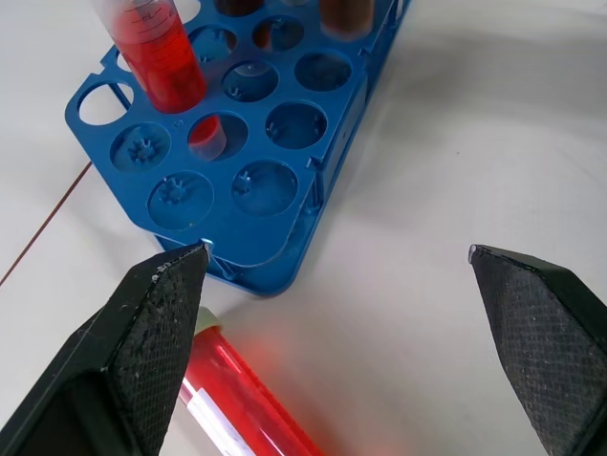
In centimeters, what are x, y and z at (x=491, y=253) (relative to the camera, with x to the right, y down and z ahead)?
(4.6, 0.6, 9.1)

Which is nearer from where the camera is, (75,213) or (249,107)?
(249,107)

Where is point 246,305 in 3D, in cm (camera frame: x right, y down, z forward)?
(-2.8, 3.8, 18.7)

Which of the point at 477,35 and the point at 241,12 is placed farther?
the point at 477,35

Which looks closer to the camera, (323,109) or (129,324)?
(129,324)

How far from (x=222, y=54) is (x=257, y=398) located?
174mm

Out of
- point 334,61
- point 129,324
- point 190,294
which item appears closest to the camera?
point 129,324

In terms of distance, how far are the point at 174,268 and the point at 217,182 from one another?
0.283 feet

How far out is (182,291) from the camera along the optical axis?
0.082 metres

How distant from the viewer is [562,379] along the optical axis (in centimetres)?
6.6

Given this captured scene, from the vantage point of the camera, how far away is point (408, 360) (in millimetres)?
169

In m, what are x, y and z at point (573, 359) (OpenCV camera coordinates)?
(0.046, 0.023, 0.064)

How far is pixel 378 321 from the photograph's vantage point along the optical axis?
7.00 inches

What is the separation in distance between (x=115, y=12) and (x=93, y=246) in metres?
0.128

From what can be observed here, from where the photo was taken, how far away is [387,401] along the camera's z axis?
163 millimetres

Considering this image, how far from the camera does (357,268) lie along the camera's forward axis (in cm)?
19.0

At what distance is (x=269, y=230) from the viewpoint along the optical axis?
150mm

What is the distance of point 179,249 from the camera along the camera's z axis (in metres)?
0.090

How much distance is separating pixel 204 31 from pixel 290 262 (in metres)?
0.135

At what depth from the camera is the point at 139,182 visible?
166mm

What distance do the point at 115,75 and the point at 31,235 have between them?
0.349 ft

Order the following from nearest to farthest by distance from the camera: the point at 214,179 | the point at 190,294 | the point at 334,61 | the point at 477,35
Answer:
1. the point at 190,294
2. the point at 214,179
3. the point at 334,61
4. the point at 477,35

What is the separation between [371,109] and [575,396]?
0.195 metres
